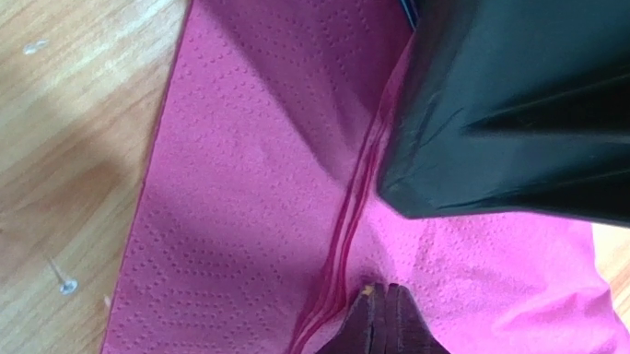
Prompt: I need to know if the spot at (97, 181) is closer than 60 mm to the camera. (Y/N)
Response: N

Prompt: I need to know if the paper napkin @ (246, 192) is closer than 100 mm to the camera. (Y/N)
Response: N

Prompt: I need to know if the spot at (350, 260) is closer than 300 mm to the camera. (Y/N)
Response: Y

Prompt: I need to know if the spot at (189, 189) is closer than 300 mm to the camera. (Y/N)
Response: Y

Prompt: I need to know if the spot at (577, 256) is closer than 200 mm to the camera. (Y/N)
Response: Y

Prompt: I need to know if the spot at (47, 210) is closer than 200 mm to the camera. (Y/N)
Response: Y

